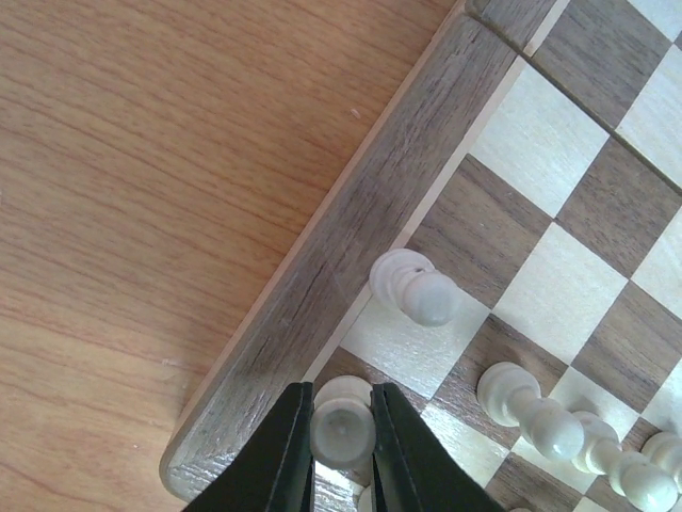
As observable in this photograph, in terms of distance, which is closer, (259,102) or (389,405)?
(389,405)

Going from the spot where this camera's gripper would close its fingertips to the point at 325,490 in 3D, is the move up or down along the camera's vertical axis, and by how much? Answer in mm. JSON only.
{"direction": "down", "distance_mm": 29}

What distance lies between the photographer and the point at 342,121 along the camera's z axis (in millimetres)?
126

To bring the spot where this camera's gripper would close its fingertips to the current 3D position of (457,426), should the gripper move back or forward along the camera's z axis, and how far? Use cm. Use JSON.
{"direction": "forward", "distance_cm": 2.1}

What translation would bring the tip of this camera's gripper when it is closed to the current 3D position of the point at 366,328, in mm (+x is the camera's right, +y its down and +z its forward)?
(6, -16, 13)

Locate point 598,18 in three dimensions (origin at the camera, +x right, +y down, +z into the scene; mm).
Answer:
(68, -62, 107)

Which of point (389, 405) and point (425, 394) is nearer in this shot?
point (389, 405)

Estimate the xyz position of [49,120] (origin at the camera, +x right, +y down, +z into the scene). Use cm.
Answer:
(-8.0, -3.8, 11.4)

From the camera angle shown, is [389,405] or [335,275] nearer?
[389,405]

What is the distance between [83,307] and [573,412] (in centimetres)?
14.7

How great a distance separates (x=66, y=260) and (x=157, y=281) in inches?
1.01

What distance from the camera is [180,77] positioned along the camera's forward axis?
0.118 meters

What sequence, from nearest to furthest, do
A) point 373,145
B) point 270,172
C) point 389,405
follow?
point 389,405
point 373,145
point 270,172

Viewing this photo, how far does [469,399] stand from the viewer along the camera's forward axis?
0.115 m

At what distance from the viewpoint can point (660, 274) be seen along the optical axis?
11.9cm

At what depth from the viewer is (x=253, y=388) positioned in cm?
10.6

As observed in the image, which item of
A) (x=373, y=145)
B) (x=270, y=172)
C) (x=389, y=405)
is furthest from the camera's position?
(x=270, y=172)

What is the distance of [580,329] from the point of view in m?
0.118

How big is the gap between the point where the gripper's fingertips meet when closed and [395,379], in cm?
2.2

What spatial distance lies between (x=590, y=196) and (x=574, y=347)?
43 mm

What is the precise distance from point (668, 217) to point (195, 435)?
14.3 cm

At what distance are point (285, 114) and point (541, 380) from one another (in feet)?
0.351

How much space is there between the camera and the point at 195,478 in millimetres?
107

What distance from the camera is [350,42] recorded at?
123mm

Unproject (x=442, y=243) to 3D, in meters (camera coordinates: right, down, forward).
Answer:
(0.027, -0.003, 0.108)

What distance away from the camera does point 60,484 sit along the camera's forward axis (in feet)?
0.415

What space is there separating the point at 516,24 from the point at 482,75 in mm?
16
